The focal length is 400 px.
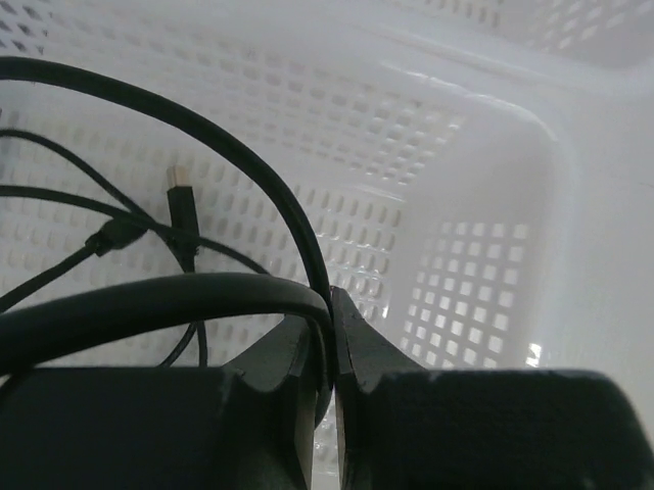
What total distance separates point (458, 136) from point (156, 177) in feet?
0.59

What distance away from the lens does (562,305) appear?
0.896ft

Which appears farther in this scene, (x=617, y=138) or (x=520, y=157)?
(x=617, y=138)

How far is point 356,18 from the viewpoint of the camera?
6.41 inches

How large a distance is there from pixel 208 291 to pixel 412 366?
42 mm

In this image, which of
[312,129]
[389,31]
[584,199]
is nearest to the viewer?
[389,31]

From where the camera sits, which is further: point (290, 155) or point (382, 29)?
point (290, 155)

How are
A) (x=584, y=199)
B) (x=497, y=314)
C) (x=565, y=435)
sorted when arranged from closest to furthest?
(x=565, y=435)
(x=497, y=314)
(x=584, y=199)

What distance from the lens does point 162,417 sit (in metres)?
0.03

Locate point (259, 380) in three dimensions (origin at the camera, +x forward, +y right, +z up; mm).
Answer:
(70, -9, -21)

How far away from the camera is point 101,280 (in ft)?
0.83

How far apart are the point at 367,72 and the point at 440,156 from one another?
0.246 feet

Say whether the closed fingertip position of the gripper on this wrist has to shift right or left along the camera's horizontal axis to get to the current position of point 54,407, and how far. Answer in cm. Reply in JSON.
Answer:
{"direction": "left", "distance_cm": 1.9}

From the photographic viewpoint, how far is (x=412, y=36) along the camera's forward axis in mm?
166

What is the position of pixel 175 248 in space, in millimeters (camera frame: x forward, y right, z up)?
(244, -83, 6)

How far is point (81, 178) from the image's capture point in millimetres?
249

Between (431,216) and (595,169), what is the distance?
5.14 inches

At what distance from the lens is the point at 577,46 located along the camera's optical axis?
0.26 metres

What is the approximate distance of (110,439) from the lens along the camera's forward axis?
3.1 cm

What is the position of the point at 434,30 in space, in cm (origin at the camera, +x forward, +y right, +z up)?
(17.3, 5.4, 10.0)

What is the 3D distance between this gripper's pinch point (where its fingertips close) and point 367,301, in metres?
0.12

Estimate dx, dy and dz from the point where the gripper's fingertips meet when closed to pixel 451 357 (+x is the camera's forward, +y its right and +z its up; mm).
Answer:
(77, 80, -40)

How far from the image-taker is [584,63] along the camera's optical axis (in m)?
0.27

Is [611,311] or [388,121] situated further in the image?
[611,311]

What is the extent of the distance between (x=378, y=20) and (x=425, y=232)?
128 mm

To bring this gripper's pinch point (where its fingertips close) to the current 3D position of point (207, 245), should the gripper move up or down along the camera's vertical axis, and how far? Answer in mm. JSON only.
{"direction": "up", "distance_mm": 25}

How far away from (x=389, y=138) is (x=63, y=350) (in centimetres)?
21.6
